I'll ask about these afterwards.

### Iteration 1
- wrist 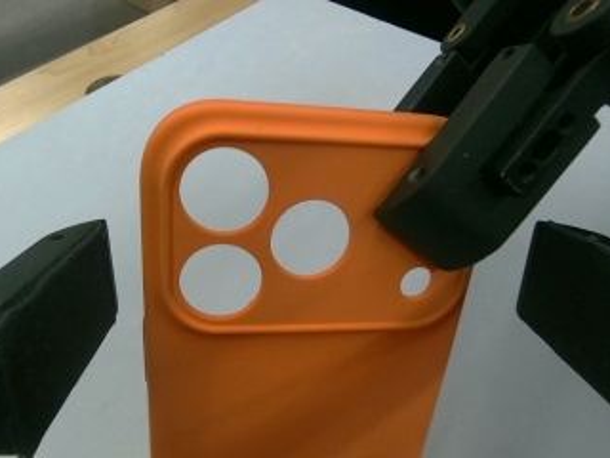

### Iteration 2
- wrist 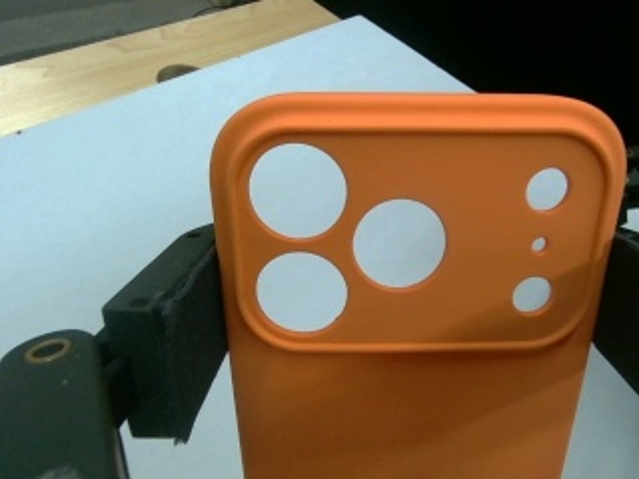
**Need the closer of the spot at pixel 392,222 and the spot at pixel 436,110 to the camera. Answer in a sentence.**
Of the spot at pixel 392,222 and the spot at pixel 436,110, nearest the camera position is the spot at pixel 436,110.

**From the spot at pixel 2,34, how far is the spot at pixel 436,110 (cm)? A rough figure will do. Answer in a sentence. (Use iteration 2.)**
The straight-line distance between the spot at pixel 2,34 and the spot at pixel 436,110 is 180cm.

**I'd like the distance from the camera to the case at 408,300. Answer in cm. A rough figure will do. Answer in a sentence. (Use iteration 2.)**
The camera sees the case at 408,300 at a depth of 7cm.

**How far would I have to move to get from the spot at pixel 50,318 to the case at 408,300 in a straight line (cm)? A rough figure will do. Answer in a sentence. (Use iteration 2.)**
Between the spot at pixel 50,318 and the case at 408,300, the distance is 24cm.

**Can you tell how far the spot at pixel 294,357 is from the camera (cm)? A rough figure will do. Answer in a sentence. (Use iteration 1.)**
The estimated depth of the spot at pixel 294,357 from the camera is 10cm.

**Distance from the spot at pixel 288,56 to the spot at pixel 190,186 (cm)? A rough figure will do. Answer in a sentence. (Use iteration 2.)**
The 3D distance between the spot at pixel 190,186 and the spot at pixel 288,56 comes to 21cm.

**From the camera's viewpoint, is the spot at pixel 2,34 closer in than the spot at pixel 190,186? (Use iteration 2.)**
No

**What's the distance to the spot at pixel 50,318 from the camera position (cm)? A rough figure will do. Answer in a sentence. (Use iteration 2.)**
The spot at pixel 50,318 appears at a camera distance of 25cm.

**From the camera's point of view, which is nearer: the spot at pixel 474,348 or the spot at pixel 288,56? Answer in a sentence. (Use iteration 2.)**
The spot at pixel 474,348 and the spot at pixel 288,56 differ in depth, and the closer of them is the spot at pixel 474,348.

